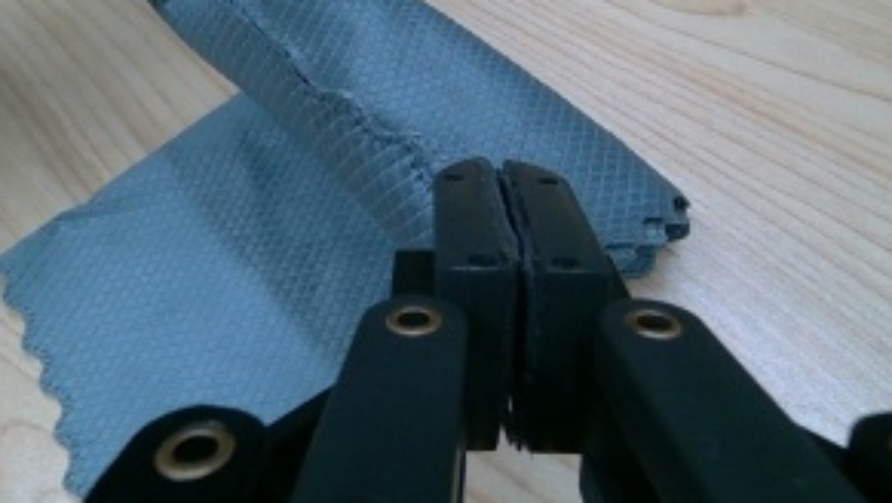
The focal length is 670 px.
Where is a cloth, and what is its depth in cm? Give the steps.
Location: (191, 289)
Edge pixels: (2, 275), (520, 68)
Apparent span = sqrt((520 - 2)^2 + (275 - 68)^2) = 558 px
Real span: about 15.1 cm
Depth = focal length * real span / apparent span = 670 * 15.1 / 558 = 18.1 cm
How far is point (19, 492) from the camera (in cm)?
15.4
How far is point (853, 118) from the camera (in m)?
0.18
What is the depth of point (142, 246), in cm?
18.4
